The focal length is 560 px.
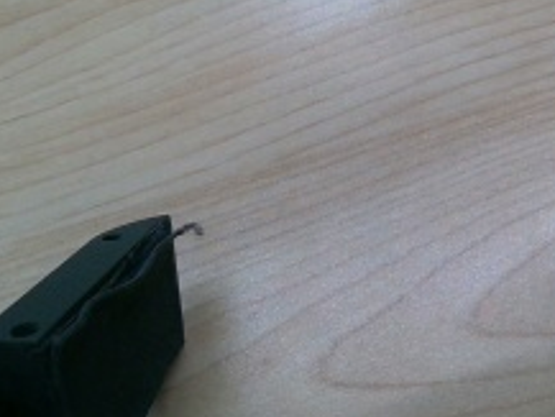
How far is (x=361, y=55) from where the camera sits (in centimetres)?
13.0

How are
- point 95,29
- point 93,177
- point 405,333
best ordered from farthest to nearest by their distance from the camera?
point 95,29 → point 93,177 → point 405,333

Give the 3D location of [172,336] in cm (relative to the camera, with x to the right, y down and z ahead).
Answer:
(-1.7, 2.1, 9.5)

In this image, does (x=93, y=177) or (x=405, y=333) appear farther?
(x=93, y=177)

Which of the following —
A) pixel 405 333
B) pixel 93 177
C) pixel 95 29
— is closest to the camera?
pixel 405 333

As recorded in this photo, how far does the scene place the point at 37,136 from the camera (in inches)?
5.16

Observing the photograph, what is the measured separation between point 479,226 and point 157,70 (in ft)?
0.268

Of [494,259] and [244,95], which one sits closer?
[494,259]

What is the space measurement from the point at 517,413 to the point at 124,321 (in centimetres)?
6.5

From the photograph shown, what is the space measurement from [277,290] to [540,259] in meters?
0.051

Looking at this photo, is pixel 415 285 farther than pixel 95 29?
No

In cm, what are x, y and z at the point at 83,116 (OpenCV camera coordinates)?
(-4.2, -2.0, 13.2)

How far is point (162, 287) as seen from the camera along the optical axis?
0.283 ft

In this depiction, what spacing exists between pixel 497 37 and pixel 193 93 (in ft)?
0.237

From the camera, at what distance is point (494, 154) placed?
0.113 metres

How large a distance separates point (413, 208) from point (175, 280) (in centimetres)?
4.9

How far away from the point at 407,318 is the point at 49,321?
0.060 metres

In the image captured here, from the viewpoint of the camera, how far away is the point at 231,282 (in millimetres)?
108

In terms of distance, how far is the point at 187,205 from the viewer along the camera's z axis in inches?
4.61

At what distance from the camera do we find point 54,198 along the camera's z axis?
4.82 inches

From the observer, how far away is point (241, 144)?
0.123 m

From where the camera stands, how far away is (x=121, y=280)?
7.9 centimetres

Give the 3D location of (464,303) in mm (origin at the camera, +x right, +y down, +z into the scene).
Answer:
(35, 17, 98)
